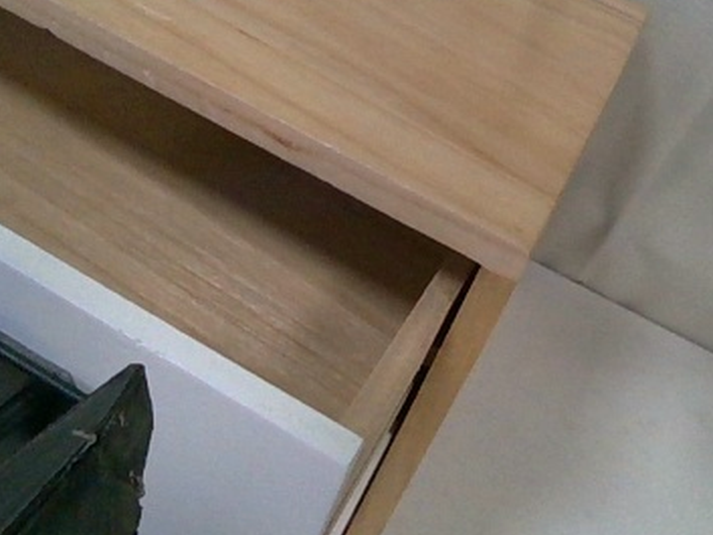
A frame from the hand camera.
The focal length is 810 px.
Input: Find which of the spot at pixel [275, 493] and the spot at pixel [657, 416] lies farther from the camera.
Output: I think the spot at pixel [657, 416].
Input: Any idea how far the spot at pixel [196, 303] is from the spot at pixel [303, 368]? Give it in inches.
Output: Somewhere around 1.8 inches.
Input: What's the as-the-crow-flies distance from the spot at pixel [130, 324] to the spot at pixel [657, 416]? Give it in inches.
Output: About 16.3 inches, straight-line.
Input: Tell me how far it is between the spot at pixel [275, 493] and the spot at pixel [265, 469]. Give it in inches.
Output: That's roughly 0.3 inches.
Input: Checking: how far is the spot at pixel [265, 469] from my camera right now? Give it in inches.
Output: 7.3 inches, roughly.
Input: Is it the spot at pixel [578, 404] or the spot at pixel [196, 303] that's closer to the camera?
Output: The closer one is the spot at pixel [196, 303].
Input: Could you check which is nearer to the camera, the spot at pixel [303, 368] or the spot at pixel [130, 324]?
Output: The spot at pixel [130, 324] is closer to the camera.
